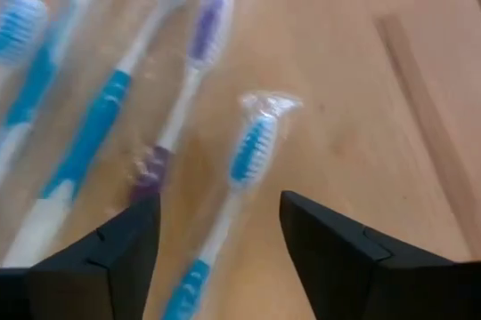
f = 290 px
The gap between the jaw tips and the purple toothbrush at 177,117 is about 0.043 m.
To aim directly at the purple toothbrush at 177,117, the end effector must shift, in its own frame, up.
